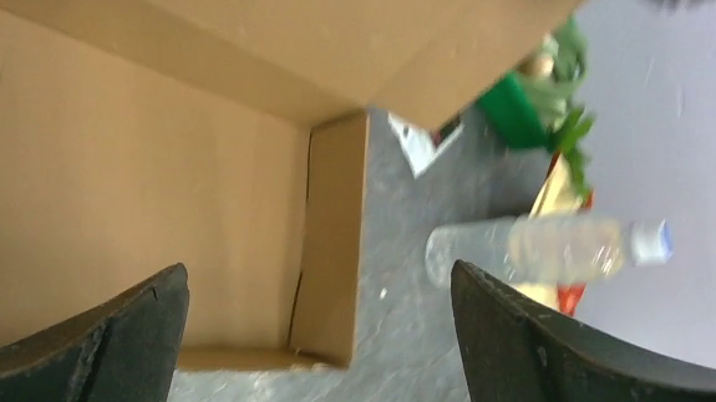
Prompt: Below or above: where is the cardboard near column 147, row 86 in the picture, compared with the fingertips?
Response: above

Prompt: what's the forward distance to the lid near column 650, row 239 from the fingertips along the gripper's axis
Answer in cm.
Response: 14.1

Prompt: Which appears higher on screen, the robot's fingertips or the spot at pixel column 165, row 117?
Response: the spot at pixel column 165, row 117

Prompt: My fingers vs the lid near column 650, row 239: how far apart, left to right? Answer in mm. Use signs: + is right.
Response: +255

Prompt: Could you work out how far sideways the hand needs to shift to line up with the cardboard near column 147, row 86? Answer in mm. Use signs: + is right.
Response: -112

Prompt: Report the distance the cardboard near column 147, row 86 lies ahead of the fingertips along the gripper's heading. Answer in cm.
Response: 18.3

